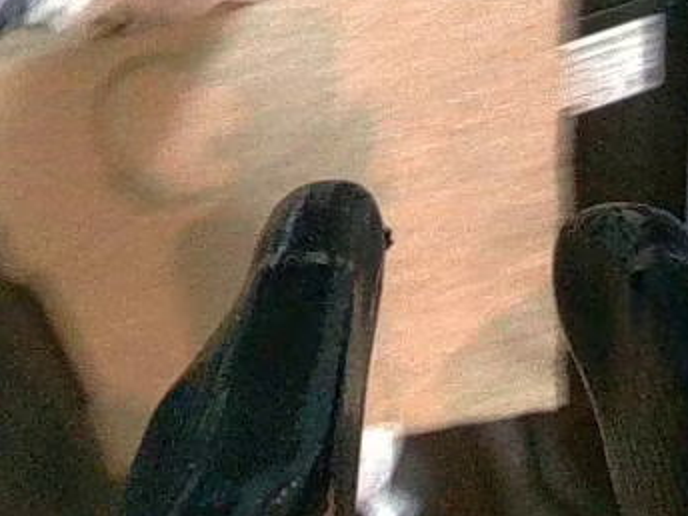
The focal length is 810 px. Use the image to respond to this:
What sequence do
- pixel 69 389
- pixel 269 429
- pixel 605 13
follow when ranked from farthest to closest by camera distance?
pixel 69 389 → pixel 605 13 → pixel 269 429

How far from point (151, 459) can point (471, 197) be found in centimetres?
40.0

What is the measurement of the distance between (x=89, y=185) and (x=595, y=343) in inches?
15.56

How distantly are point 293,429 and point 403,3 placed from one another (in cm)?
35.8

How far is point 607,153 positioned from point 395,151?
123 millimetres

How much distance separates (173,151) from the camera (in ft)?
1.417

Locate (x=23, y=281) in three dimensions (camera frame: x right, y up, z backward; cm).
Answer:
(-19.0, -1.2, -50.3)

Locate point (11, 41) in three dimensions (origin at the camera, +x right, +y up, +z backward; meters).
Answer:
(-0.172, 0.113, -0.423)

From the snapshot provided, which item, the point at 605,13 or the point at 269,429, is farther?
the point at 605,13

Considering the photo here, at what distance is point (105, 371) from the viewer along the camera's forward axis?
0.540m

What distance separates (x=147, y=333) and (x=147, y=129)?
0.474ft

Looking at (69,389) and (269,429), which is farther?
(69,389)

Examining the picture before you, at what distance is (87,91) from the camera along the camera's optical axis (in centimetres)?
41.1

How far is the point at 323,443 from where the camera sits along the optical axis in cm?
6.1

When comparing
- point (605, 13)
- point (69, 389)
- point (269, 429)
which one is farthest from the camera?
point (69, 389)

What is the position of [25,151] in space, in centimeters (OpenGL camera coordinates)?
(-16.6, 5.7, -43.3)

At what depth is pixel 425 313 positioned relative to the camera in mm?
499

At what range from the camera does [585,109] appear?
1.409ft

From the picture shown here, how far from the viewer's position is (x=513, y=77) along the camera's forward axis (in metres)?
0.413

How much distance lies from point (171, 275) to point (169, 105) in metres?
0.110

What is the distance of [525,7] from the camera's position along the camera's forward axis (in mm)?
393

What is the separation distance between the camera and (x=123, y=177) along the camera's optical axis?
442 mm
